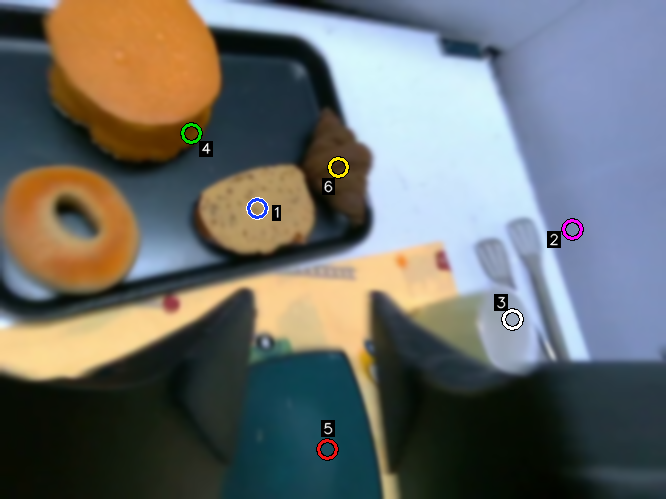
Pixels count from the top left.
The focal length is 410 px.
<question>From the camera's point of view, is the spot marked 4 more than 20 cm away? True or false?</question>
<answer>true</answer>
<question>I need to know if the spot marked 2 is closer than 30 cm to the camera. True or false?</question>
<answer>false</answer>
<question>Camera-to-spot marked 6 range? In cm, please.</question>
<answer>39.6</answer>
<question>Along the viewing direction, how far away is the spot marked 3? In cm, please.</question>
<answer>38.5</answer>
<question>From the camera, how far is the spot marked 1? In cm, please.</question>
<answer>37.1</answer>
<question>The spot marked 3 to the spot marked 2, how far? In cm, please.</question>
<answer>38.3</answer>
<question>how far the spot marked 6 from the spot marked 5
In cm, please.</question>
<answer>26.1</answer>
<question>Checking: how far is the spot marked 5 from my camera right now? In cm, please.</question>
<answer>36.5</answer>
